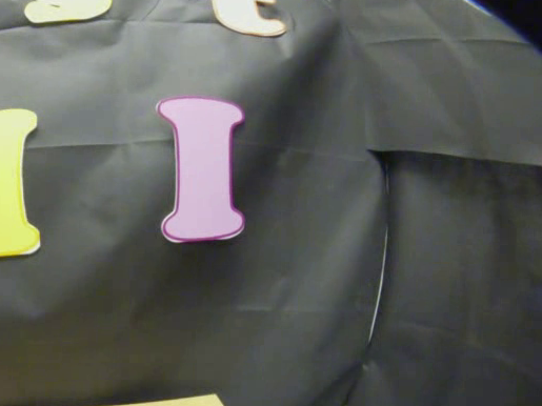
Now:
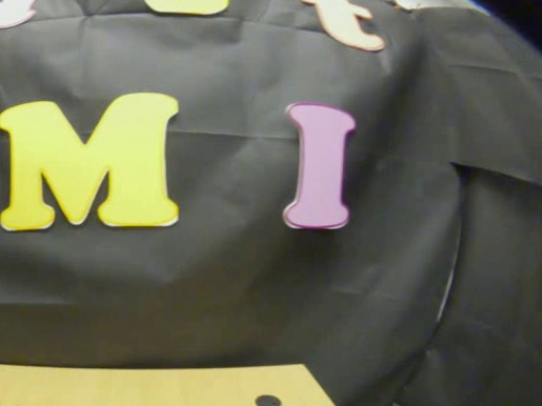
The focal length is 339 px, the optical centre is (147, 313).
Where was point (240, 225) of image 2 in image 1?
[109, 245]
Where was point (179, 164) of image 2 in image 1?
[41, 183]
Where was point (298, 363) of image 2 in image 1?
[207, 394]
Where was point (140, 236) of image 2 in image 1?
[6, 266]
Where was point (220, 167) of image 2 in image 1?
[86, 181]
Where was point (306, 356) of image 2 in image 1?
[216, 385]
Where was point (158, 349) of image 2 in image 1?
[43, 390]
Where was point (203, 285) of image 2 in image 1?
[78, 316]
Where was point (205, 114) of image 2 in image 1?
[72, 124]
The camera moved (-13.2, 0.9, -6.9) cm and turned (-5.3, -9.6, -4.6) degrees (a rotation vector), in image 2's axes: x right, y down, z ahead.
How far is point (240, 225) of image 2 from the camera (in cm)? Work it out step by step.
In image 1: (109, 245)
Lens distortion: too large to triangulate
Depth: about 61.2 cm
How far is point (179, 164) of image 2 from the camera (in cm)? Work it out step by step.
In image 1: (41, 183)
Lens distortion: too large to triangulate
Depth: about 57.6 cm
